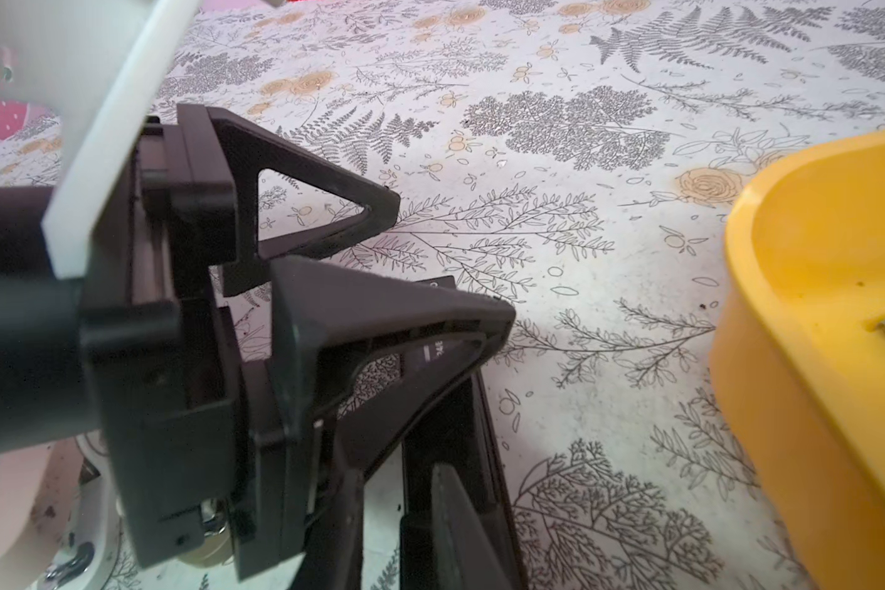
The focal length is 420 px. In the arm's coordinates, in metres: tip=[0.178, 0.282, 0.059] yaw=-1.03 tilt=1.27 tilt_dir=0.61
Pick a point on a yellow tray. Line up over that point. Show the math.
Yellow tray: pixel (867, 227)
Spot straight below the gripper: (435, 557)
Error right in the picture ~ 0.157 m
Error up in the picture ~ 0.071 m
Picture right, in the arm's axes = (cos(yaw), sin(yaw)) = (cos(-1.03), sin(-1.03)) = (0.515, -0.857)
Picture up, in the arm's axes = (-sin(yaw), cos(yaw)) = (0.857, 0.515)
Move = error right * picture right + error up * picture up = 0.157 * (0.515, -0.857) + 0.071 * (0.857, 0.515) = (0.142, -0.098) m
New position = tip + move = (0.178, 0.282) + (0.142, -0.098) = (0.320, 0.184) m
Distance to move = sqrt(0.142**2 + (-0.098)**2) = 0.173 m
Already lined up (within 0.02 m)? 0.173 >= 0.02, so no
